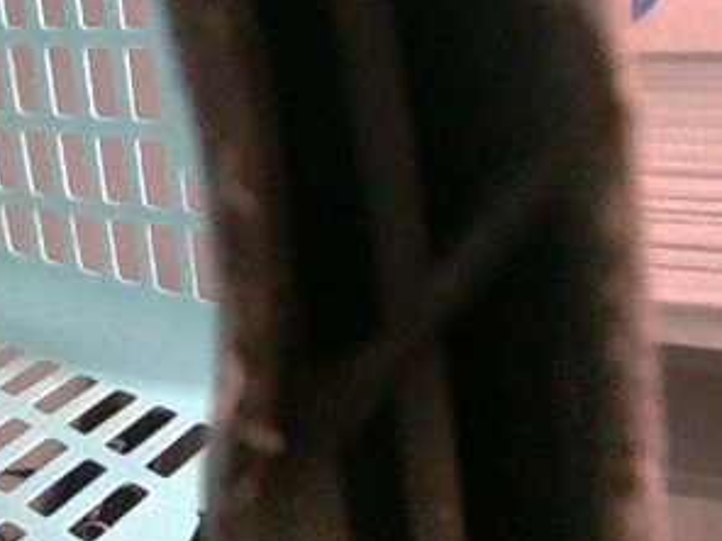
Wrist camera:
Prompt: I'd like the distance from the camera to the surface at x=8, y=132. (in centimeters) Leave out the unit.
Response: 29.7

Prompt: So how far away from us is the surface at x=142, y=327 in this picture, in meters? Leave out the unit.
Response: 0.298

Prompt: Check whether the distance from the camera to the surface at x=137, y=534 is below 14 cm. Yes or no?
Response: No.

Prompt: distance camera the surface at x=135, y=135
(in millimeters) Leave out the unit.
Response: 278

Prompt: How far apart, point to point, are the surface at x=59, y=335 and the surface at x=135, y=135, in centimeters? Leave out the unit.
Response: 7.1

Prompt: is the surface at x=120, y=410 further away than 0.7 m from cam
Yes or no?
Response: No.

